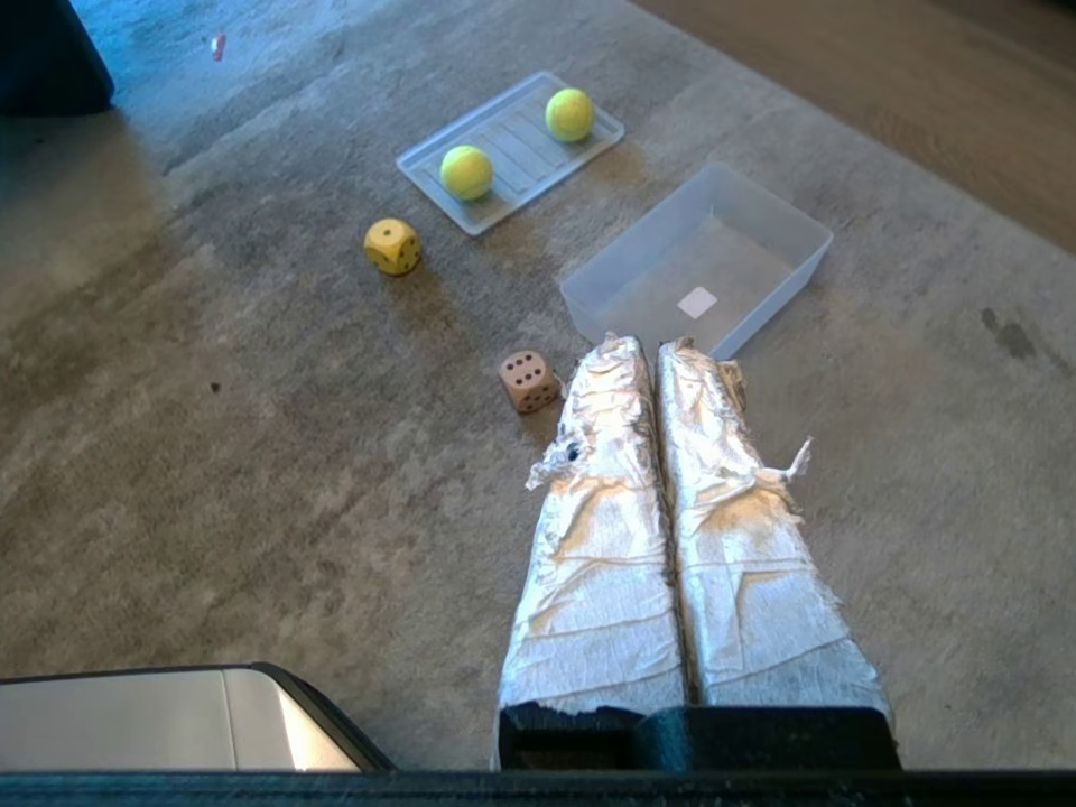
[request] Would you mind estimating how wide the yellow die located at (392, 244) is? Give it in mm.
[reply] 64 mm
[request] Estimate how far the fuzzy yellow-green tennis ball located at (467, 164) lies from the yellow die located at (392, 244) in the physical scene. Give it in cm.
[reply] 14.4 cm
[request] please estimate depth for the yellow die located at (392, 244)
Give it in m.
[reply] 0.859 m
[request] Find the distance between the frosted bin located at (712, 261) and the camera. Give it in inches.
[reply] 34.6 in
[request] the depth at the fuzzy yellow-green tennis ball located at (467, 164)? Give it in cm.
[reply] 90.0 cm
